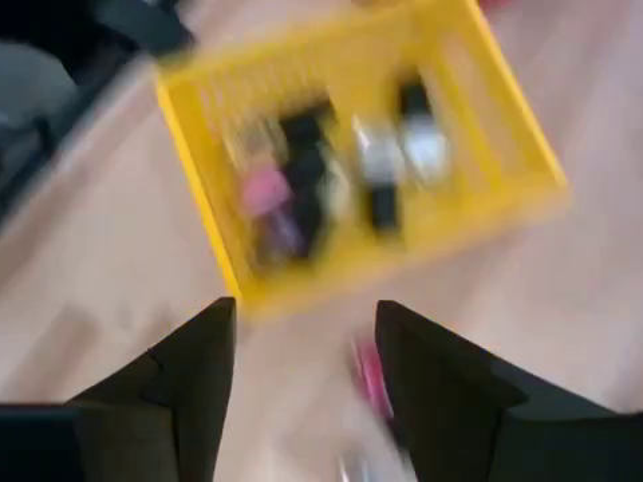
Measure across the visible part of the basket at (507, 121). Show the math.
Real size ≈ 15.1 cm
Opposite edges: (193, 197), (515, 79)
Size in the image = √((515 - 193)² + (197 - 79)²) = 343 px
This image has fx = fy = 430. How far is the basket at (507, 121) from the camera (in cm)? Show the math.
Depth = focal length · real size / size in the image = 430 · 15.1 / 343 = 18.9 cm
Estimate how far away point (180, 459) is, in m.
0.06
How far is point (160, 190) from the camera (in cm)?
23.6
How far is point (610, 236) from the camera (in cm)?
24.0
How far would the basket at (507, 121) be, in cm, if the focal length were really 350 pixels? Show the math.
Depth = focal length · real size / size in the image = 350 · 15.1 / 343 = 15.4 cm
